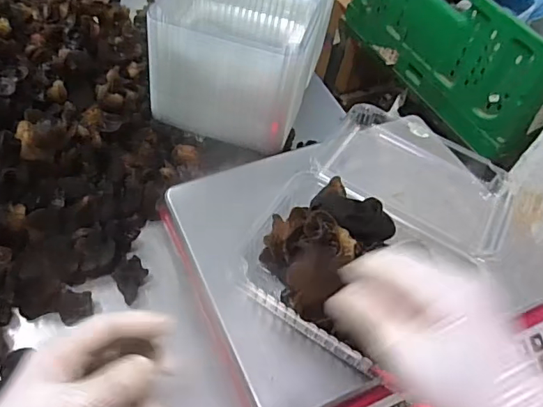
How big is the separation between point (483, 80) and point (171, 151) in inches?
31.73

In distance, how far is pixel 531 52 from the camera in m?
0.971

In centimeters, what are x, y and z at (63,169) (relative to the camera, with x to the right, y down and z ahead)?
(-22.7, -3.8, 50.7)

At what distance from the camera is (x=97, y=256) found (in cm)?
49.0

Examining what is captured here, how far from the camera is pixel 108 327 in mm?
298

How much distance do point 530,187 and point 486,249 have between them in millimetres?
691

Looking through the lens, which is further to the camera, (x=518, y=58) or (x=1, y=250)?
(x=518, y=58)

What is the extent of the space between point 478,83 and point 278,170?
82.4cm

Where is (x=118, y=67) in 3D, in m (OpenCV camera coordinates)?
(-0.207, -0.183, 0.625)

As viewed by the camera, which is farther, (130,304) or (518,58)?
(518,58)

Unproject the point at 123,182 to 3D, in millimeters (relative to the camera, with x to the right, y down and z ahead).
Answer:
(-170, -24, 538)

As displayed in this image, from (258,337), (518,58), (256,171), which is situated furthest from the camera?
(518,58)

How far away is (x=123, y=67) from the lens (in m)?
0.629

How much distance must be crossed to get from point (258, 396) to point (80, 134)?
1.075ft

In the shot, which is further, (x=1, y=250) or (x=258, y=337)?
(x=1, y=250)

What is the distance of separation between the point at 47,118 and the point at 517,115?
3.057 feet

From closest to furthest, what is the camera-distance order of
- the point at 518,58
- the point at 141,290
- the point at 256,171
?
the point at 256,171, the point at 141,290, the point at 518,58

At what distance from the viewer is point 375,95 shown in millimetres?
1758

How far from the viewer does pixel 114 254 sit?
0.501 metres

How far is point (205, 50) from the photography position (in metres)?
0.505

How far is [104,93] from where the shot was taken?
57.3cm

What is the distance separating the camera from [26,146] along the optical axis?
48.1cm

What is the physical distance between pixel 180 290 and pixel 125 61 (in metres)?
0.324
